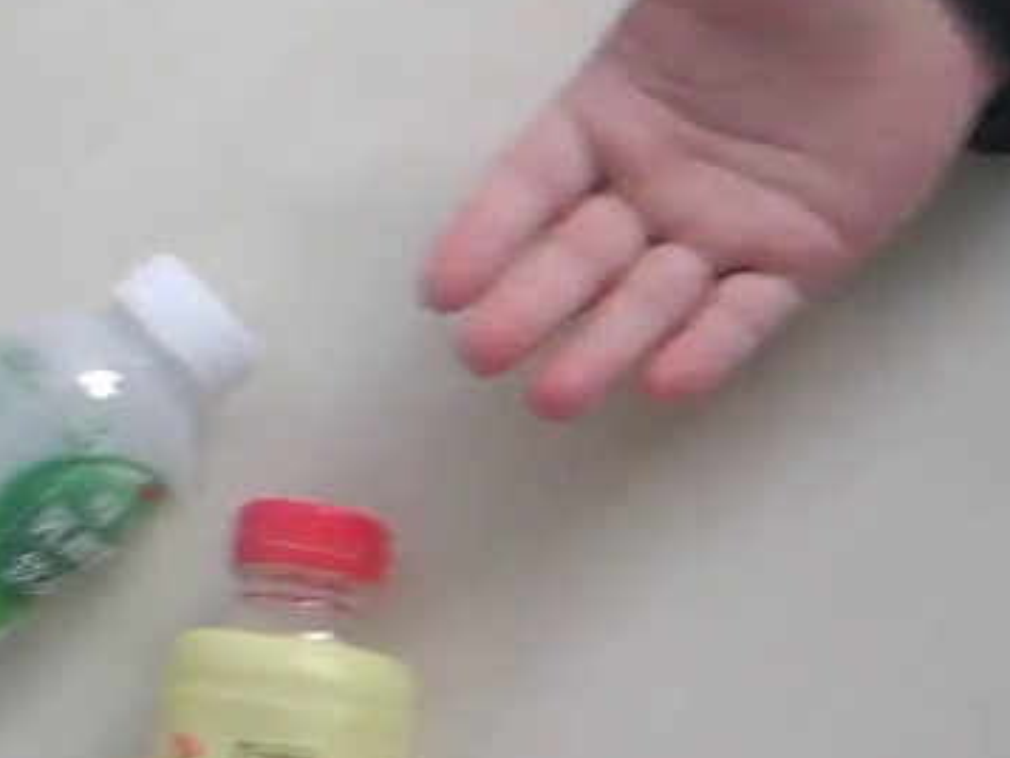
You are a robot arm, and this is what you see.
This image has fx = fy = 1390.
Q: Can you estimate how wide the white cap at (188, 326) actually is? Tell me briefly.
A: From the image, the width of the white cap at (188, 326) is estimated at 2.1 cm.
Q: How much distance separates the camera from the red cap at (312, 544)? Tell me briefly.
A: The depth of the red cap at (312, 544) is 35.0 cm.
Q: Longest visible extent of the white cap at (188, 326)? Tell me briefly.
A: Along its longest axis, the white cap at (188, 326) measures 3.8 cm.
